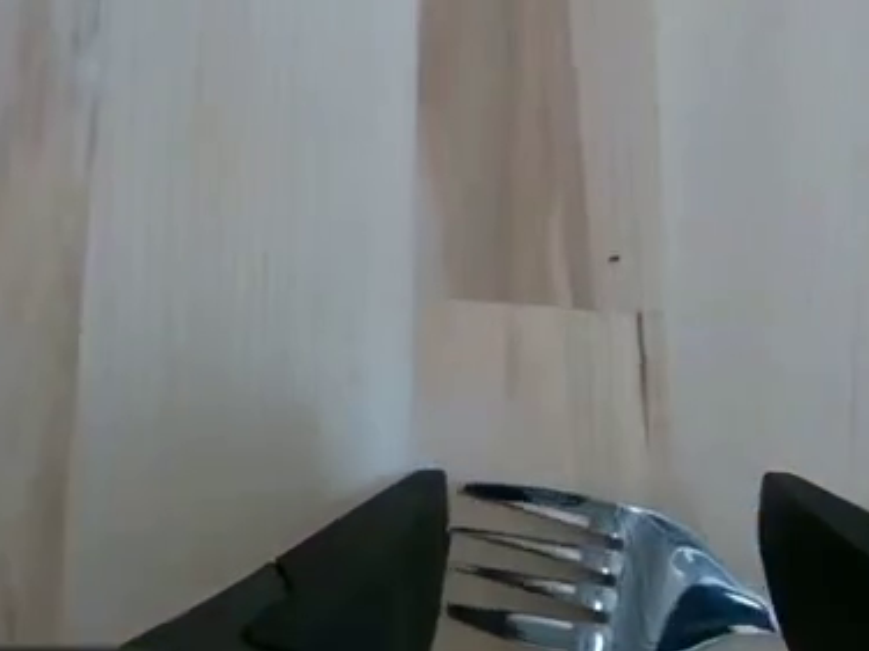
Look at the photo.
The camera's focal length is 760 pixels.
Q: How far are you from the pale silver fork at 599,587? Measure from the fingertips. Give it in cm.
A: 1.3 centimetres
